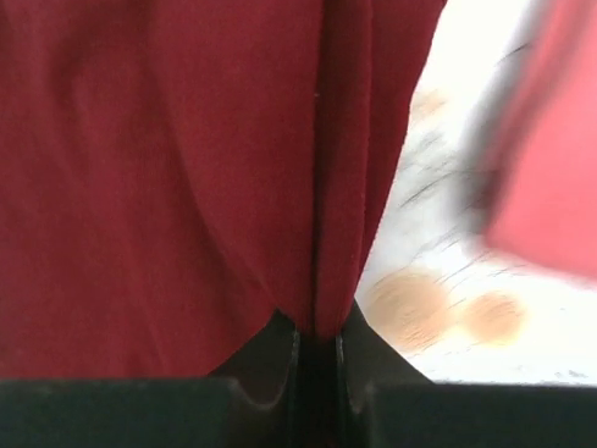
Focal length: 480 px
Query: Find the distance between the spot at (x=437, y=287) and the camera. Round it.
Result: Its depth is about 0.21m.
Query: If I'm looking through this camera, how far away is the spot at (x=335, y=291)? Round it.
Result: Around 0.12m.
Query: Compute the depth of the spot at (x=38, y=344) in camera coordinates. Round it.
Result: Looks like 0.22m.
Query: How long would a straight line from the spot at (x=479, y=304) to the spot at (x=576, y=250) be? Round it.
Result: Estimated: 0.06m.
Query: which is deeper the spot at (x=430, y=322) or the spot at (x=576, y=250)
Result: The spot at (x=430, y=322), I'd say.
